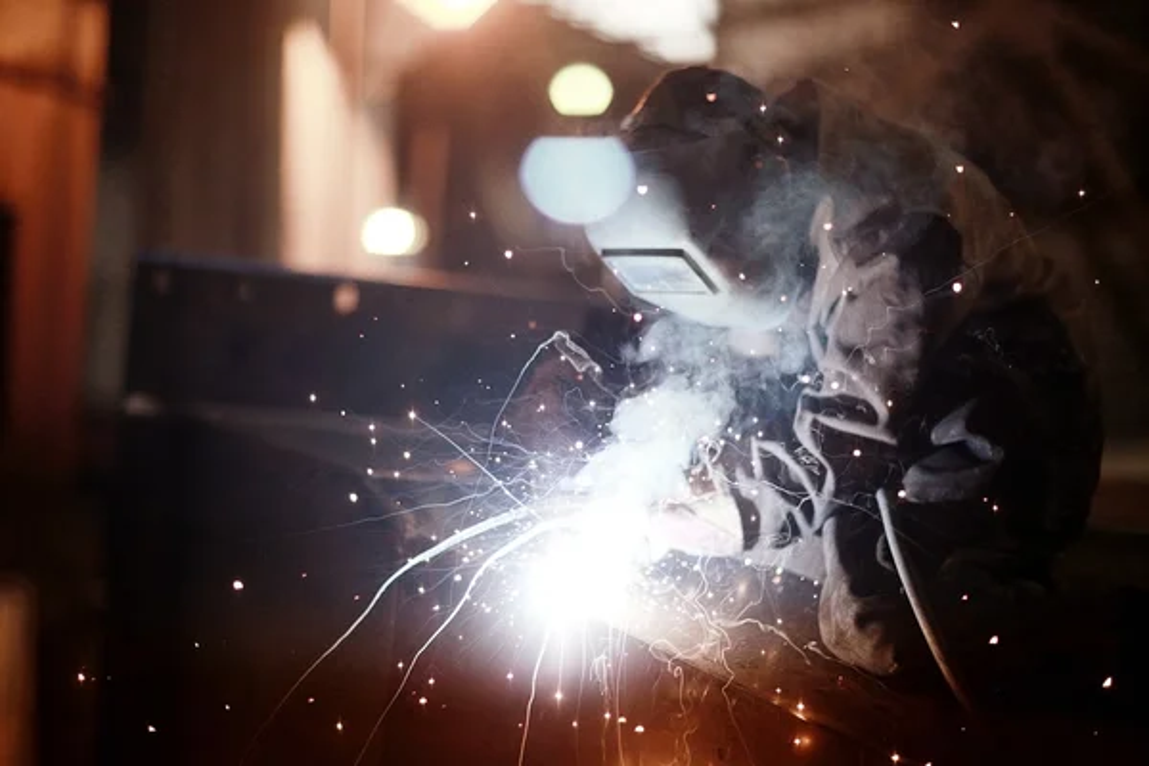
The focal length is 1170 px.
**Along the viewing direction, how far away is the spot at <722, 502>, in meters?**
1.43 metres.

**Work out how far the welding cable seen at <920, 602> is from the camera's viewpoint. (in meters)**
1.40 metres.

**What's the distance to the welding helmet seen at <715, 202> from the camera position, in meters?**
1.43 metres.

